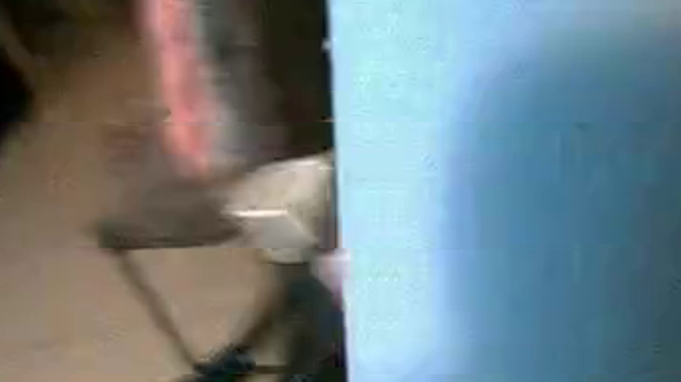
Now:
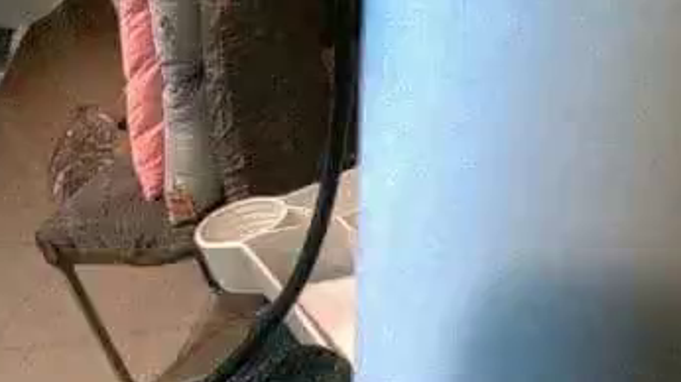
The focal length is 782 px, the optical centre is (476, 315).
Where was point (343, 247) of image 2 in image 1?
hidden
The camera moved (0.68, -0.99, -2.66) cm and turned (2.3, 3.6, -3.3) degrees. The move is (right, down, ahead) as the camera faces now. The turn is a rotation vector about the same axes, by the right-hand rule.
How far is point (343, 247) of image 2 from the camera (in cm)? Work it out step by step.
Match in image 1: hidden, so can't triangulate
Depth ~ 43.0 cm
